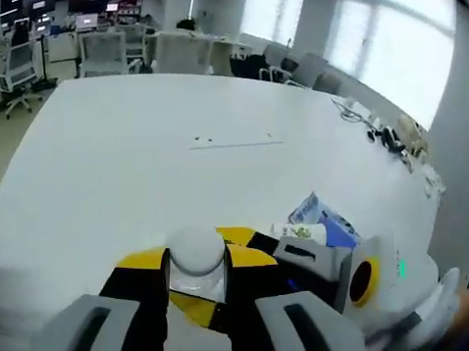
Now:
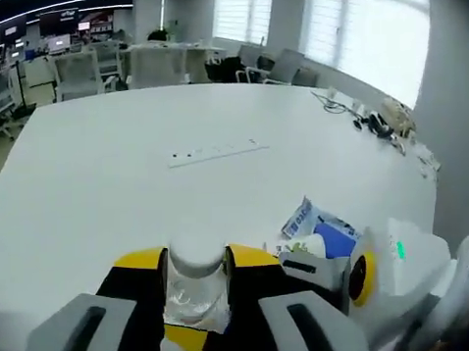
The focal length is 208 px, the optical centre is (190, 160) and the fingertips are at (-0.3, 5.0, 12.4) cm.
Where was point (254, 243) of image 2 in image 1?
[263, 225]
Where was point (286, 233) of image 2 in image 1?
[291, 221]
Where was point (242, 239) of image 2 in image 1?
[250, 221]
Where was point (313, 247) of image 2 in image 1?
[316, 234]
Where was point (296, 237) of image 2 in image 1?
[301, 223]
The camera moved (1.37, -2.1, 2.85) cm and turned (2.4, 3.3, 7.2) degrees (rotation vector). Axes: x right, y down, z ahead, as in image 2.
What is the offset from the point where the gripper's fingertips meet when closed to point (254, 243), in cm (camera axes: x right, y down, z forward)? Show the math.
In image 1: (263, 225)
Lens distortion: too large to triangulate
Depth by eye ≈ 30.4 cm
Right of the camera ≈ 10.3 cm
Down from the camera ≈ 13.3 cm
From the fingertips = (right, down, depth) − fingertips = (10.3, 13.3, 30.4) − (-0.3, 5.0, 12.4) = (10.6, 8.3, 18.0) cm
Between the fingers? no
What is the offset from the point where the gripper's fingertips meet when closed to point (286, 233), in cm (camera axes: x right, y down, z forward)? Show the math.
In image 1: (291, 221)
Lens distortion: too large to triangulate
Depth by eye ≈ 30.6 cm
Right of the camera ≈ 16.0 cm
Down from the camera ≈ 12.2 cm
From the fingertips = (right, down, depth) − fingertips = (16.0, 12.2, 30.6) − (-0.3, 5.0, 12.4) = (16.3, 7.2, 18.2) cm
Between the fingers? no
